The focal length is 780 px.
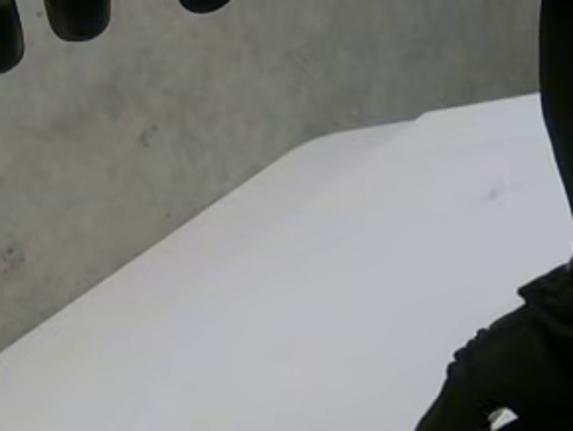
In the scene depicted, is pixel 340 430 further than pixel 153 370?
No

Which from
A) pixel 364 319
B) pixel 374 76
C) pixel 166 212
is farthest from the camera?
pixel 374 76

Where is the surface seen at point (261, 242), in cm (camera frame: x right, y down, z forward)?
(-2.3, 2.5, 71.6)

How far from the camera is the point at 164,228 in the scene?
2.849ft

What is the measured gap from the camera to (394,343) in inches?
17.93

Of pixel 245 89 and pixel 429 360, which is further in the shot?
pixel 245 89

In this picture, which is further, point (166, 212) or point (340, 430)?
point (166, 212)

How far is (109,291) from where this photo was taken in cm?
75.8

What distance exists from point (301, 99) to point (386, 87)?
0.597 ft

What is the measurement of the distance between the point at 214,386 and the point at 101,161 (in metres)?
0.399

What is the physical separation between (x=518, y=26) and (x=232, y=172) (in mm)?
740

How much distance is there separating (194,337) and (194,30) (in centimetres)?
45.9

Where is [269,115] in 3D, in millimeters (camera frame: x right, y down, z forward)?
(-22, -123, 994)

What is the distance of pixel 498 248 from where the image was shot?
521mm

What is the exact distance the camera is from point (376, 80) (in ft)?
3.774

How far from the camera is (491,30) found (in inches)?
54.28

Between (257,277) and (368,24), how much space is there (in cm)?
61.6

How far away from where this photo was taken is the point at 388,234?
2.013ft

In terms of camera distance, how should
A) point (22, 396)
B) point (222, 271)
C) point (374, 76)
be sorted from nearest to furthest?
point (22, 396)
point (222, 271)
point (374, 76)

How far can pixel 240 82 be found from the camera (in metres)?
0.960

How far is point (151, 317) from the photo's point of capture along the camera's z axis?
2.113ft

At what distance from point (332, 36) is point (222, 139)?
252 mm

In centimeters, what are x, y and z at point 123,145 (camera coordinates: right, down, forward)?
(-17.5, -7.4, 83.5)
